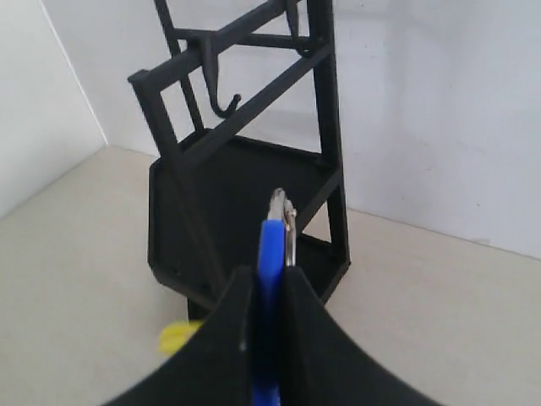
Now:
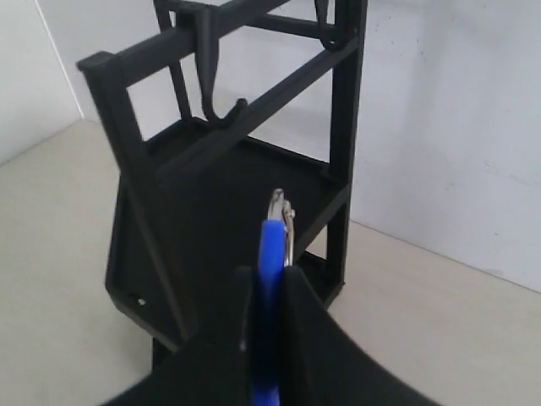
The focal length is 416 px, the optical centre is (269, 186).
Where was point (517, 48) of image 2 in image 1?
[466, 42]
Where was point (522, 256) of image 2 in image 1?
[502, 222]
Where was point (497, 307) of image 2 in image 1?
[484, 269]
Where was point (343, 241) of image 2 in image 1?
[341, 221]
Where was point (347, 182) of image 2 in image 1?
[337, 167]
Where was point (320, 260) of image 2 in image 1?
[326, 243]
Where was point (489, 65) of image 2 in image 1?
[446, 58]
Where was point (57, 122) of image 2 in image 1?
[83, 149]
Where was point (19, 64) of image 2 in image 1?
[47, 100]
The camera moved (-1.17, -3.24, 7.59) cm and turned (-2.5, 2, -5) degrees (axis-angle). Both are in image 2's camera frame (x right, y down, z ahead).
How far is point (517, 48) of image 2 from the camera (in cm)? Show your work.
In image 1: (466, 42)
Lens distortion: small
With the camera's turn undone = (466, 42) rotated by (2.5, -2, 5) degrees = (464, 41)
Disparity in x = 464 - 517 = -53 px
Pixels from centre = 464 - 269 = 195 px
Depth = (focal length × move right - pixels from centre × move ahead) / disparity = (416 × (-1.17) - 195 × 7.59) / (-53) = (-486.72 - 1480.05) / (-53) = -1966.77 / (-53) = 37.1 cm
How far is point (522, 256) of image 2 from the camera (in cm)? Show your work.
In image 1: (502, 222)
Lens distortion: small
With the camera's turn undone = (502, 222) rotated by (2.5, -2, 5) degrees = (479, 222)
Disparity in x = 479 - 522 = -43 px
Pixels from centre = 479 - 269 = 210 px
Depth = (focal length × move right - pixels from centre × move ahead) / disparity = (416 × (-1.17) - 210 × 7.59) / (-43) = (-486.72 - 1593.9) / (-43) = -2080.62 / (-43) = 48.4 cm
